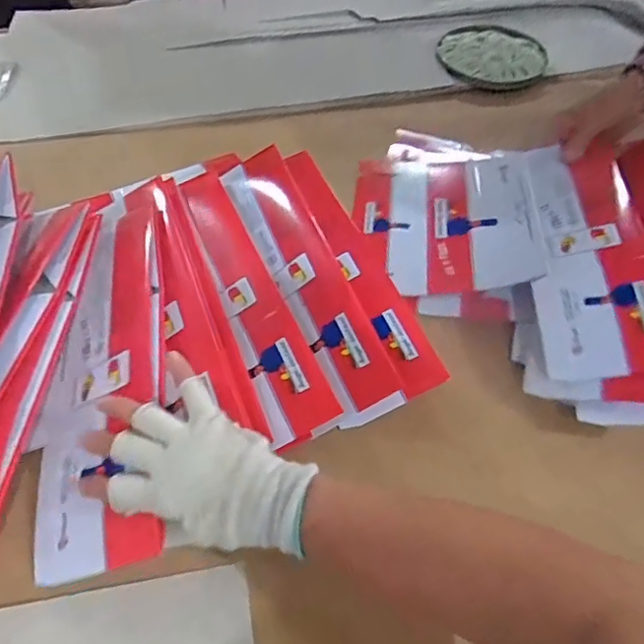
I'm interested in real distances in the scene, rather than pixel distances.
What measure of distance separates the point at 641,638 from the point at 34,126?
2.765ft

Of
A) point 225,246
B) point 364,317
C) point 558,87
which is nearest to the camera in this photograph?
point 364,317

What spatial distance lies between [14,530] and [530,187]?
24.11 inches

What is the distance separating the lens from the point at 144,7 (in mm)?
963

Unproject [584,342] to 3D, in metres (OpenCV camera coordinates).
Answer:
(0.224, 0.017, 0.488)

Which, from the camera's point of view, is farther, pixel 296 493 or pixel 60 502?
pixel 60 502

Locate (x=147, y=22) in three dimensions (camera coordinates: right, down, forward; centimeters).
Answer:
(-28.4, -48.8, 93.0)

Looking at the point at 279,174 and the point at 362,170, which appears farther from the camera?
the point at 362,170

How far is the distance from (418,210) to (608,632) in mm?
491

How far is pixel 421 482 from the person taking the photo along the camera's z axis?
47.3cm

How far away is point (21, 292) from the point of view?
20.20 inches

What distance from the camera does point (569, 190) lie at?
0.621m

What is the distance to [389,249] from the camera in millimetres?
645

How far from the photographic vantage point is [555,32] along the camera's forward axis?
918 mm

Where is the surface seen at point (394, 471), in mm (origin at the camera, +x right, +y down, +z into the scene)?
(60, 124, 476)

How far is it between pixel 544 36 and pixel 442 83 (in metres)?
0.206

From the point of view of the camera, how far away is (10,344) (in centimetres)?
48.1

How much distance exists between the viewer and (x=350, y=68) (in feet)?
2.888

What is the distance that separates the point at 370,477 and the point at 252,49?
0.715 meters

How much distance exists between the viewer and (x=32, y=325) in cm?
50.0

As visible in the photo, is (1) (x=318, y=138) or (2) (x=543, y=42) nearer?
(1) (x=318, y=138)

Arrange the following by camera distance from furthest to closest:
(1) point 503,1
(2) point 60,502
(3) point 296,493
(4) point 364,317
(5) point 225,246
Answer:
(1) point 503,1 → (5) point 225,246 → (4) point 364,317 → (2) point 60,502 → (3) point 296,493
